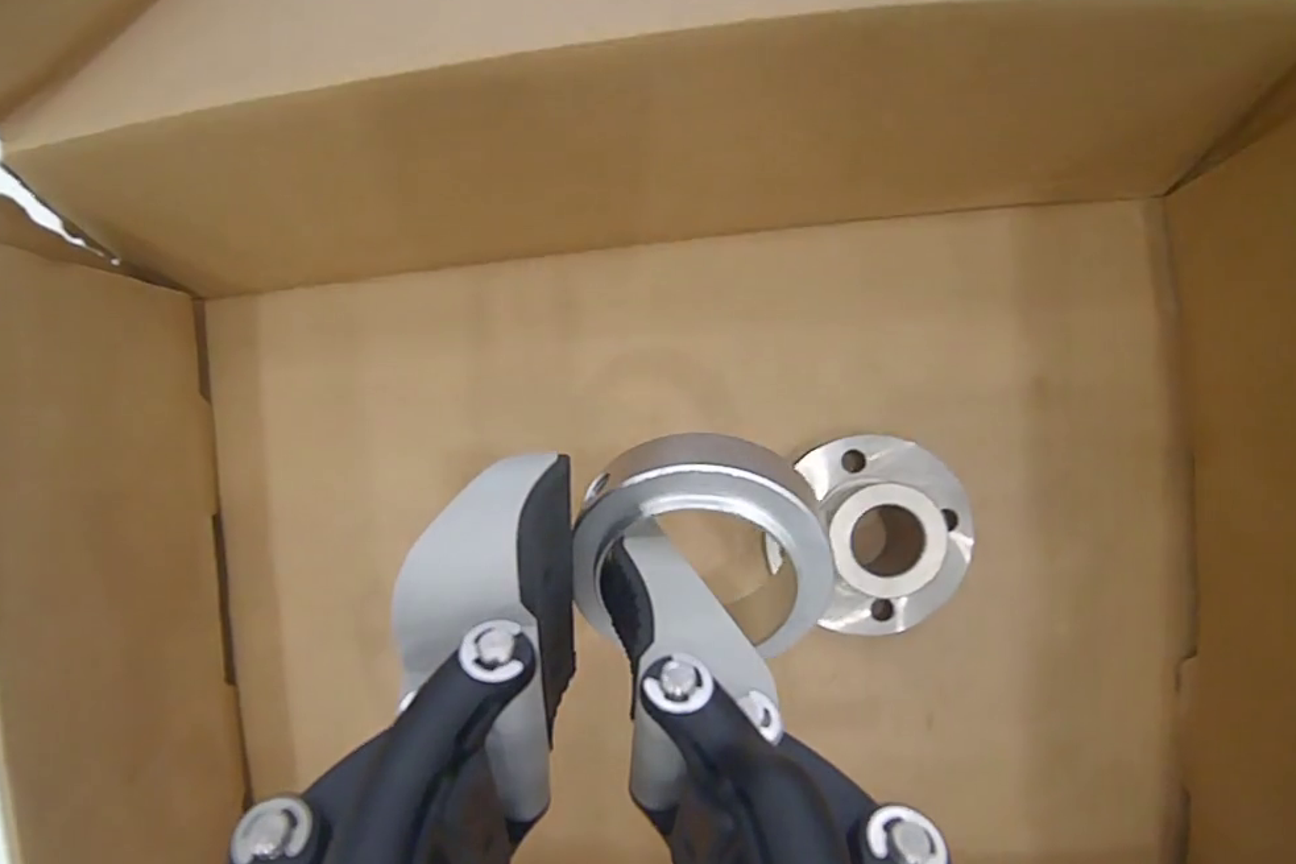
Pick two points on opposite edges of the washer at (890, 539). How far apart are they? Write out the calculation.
Actual span ≈ 5.4 cm
Edge pixels: (875, 435), (904, 629)
Apparent span = √((904 − 875)² + (629 − 435)²) = 196 px
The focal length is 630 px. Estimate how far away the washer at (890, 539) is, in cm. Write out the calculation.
Depth = focal length × actual span / apparent span = 630 × 5.4 / 196 = 17.4 cm
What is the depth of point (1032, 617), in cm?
17.2
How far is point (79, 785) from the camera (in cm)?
16.1
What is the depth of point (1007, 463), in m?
0.172
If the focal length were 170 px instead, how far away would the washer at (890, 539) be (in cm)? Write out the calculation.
Depth = focal length × actual span / apparent span = 170 × 5.4 / 196 = 4.7 cm
